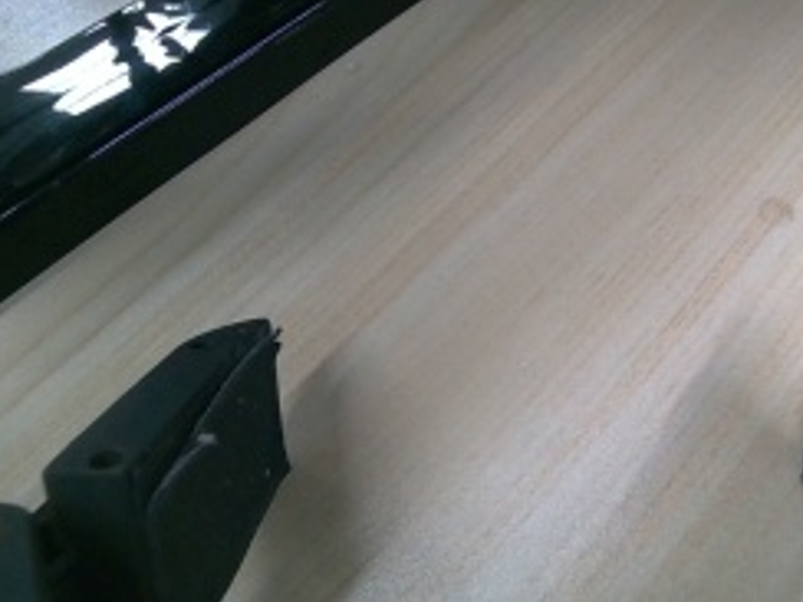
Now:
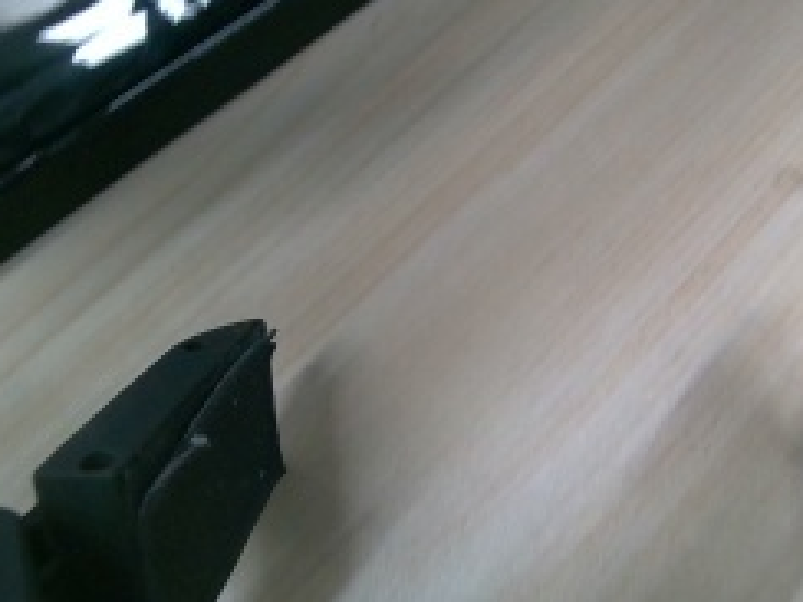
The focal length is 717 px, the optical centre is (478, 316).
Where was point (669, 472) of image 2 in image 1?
[668, 509]
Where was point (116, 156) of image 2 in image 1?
[99, 205]
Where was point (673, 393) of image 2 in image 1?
[668, 427]
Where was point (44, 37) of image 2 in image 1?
[25, 90]
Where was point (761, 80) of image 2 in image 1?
[741, 114]
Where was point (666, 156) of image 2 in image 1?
[650, 190]
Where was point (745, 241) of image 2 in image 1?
[733, 272]
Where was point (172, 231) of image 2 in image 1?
[156, 279]
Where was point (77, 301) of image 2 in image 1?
[58, 352]
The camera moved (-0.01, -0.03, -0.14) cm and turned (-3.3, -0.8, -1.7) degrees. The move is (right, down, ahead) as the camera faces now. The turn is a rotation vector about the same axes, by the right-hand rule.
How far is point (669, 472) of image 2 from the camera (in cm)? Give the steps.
Same point in image 1: (668, 509)
Lens distortion: small
Without the rotation = (668, 509) rotated by (3.3, 0.8, 1.7) degrees = (671, 472)
Shift in x = 671 − 669 = 2 px, too small to triangulate
Estimated depth ≈ 10.3 cm
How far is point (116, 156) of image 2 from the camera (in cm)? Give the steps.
Same point in image 1: (99, 205)
Lens distortion: small
Without the rotation = (99, 205) rotated by (3.3, 0.8, 1.7) degrees = (112, 152)
Shift in x = 112 − 116 = -4 px, too small to triangulate
Estimated depth ≈ 12.0 cm
